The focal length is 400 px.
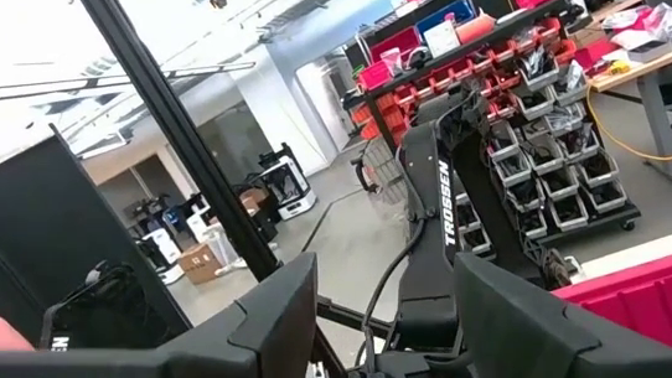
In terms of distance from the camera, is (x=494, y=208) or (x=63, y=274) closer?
(x=494, y=208)

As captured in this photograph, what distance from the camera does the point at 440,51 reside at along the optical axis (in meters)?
1.93

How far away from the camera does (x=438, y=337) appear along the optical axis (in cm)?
34.1

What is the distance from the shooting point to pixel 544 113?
1.86 metres

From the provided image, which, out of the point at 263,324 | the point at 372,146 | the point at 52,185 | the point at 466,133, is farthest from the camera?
the point at 372,146

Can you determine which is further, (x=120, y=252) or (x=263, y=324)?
(x=120, y=252)

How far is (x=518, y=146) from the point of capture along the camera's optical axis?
1.97 m

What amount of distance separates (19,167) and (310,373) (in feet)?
5.50

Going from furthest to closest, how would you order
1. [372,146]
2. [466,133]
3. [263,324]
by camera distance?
1. [372,146]
2. [466,133]
3. [263,324]

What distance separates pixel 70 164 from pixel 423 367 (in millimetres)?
1843

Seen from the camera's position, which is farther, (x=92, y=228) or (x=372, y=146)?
(x=372, y=146)

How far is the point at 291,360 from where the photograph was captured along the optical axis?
0.07m

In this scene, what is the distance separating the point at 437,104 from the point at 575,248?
1912 millimetres

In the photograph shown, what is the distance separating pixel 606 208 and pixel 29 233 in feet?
8.70

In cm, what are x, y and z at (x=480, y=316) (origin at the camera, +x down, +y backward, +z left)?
(2.8, -8.6, -3.2)

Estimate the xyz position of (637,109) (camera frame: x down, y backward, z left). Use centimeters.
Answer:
(-61.2, -299.5, -232.9)

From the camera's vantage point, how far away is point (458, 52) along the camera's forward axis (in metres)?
1.89

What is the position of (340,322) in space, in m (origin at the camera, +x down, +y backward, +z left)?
(0.210, -0.620, -0.007)

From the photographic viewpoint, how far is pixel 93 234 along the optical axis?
1.74 m

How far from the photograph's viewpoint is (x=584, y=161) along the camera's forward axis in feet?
6.35

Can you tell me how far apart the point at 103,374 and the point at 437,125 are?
0.43 meters

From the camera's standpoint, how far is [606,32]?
213.0 centimetres

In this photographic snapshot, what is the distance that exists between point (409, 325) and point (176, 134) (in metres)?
0.41
